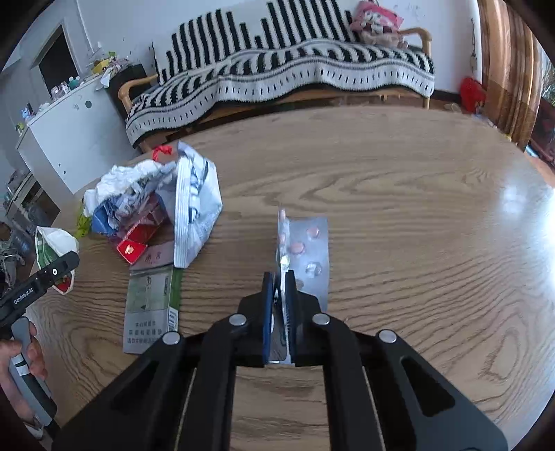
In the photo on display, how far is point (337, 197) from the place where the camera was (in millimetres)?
190

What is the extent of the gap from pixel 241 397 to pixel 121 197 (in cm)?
21.9

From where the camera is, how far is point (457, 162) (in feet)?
0.623

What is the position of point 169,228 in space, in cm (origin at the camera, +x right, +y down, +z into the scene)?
(-11.6, 0.1, 20.6)

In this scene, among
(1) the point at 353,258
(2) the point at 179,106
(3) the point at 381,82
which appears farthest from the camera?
(2) the point at 179,106

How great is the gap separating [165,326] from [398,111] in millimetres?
426

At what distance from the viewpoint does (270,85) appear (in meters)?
0.776

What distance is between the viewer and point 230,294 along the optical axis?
15.2 centimetres

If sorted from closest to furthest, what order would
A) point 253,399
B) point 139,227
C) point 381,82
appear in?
point 253,399 → point 139,227 → point 381,82

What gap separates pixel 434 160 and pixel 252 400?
297mm

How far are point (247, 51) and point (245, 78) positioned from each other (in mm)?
523

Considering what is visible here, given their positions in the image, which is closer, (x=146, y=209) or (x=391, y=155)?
(x=146, y=209)

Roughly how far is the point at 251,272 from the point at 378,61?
1.017m

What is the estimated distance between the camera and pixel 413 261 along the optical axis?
0.447 feet

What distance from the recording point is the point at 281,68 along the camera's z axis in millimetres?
721

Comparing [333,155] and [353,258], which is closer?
[353,258]

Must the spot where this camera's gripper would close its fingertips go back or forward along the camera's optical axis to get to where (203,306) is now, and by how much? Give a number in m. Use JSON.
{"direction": "forward", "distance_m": 0.020}

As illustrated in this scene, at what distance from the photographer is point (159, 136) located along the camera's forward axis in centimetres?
96.9

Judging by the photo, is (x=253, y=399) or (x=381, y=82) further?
(x=381, y=82)

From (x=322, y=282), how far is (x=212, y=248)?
0.101 m

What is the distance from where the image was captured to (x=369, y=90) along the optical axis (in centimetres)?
76.5

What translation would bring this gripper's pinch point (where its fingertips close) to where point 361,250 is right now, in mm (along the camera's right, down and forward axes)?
(61, -19, 23)

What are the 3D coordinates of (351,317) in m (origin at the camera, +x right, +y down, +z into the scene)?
(0.047, 0.058, 0.124)

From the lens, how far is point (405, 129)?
0.247m

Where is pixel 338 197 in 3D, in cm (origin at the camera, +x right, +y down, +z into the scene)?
(5.5, -2.8, 19.0)

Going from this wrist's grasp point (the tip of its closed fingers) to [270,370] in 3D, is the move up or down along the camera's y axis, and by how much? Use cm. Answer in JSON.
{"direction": "down", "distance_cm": 5.3}

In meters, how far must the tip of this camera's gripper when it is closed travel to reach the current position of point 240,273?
0.045
